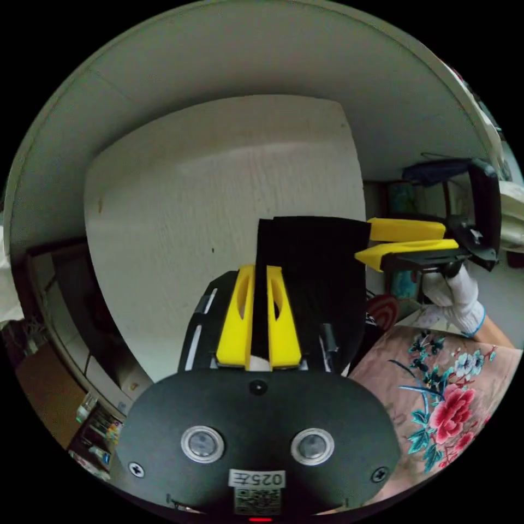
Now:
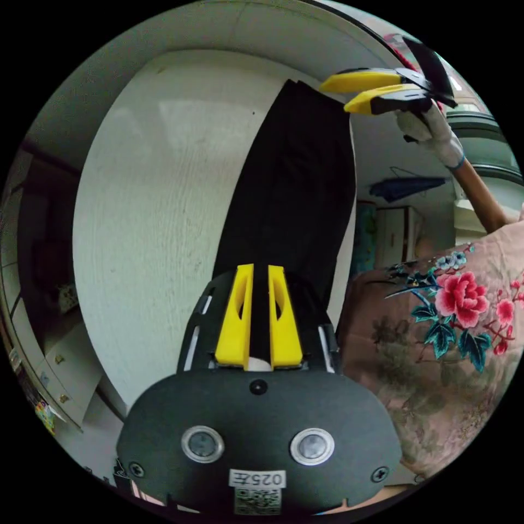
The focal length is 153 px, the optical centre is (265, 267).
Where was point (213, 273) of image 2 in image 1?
hidden
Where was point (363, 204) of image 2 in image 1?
[397, 184]
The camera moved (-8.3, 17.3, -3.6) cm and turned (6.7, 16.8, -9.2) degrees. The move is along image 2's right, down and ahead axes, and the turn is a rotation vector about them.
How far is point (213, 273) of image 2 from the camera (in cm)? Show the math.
Same point in image 1: hidden, so can't triangulate
Depth by eye ≈ 21.8 cm
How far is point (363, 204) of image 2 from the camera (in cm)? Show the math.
Same point in image 1: (397, 184)
Lens distortion: too large to triangulate
Depth by eye ≈ 103.8 cm
